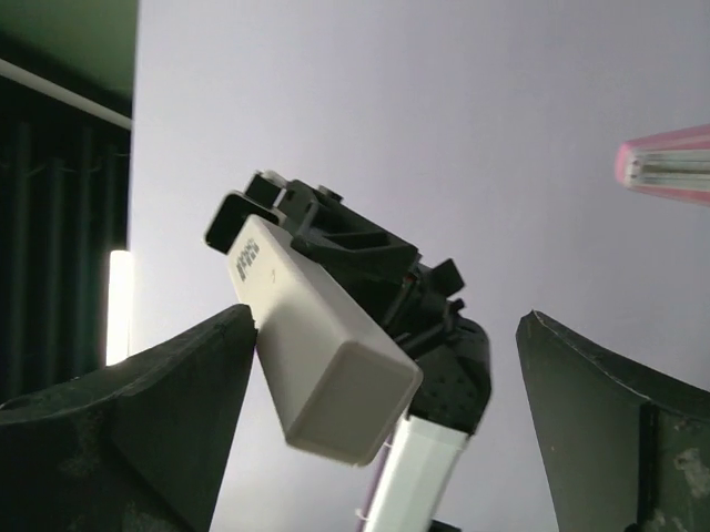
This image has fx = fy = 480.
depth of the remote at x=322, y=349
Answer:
Somewhere near 112 mm.
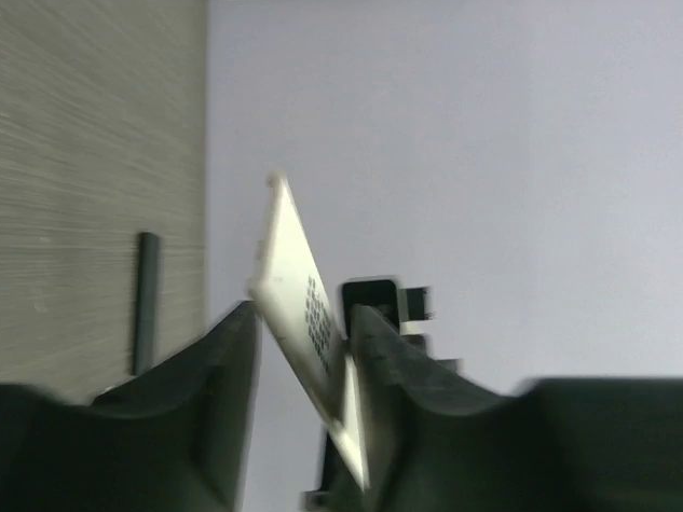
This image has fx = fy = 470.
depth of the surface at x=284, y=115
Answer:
Somewhere near 739 mm.
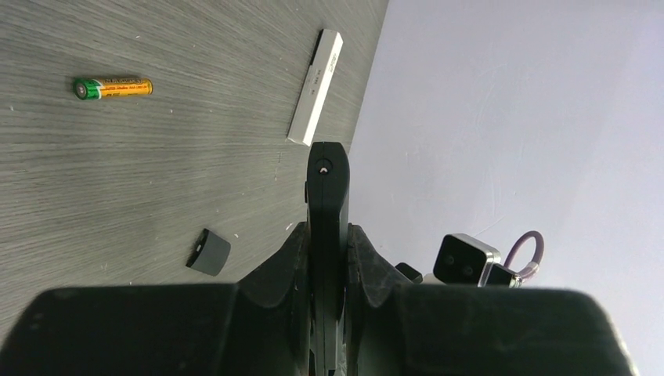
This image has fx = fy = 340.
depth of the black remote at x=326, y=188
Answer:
Somewhere near 103 mm.
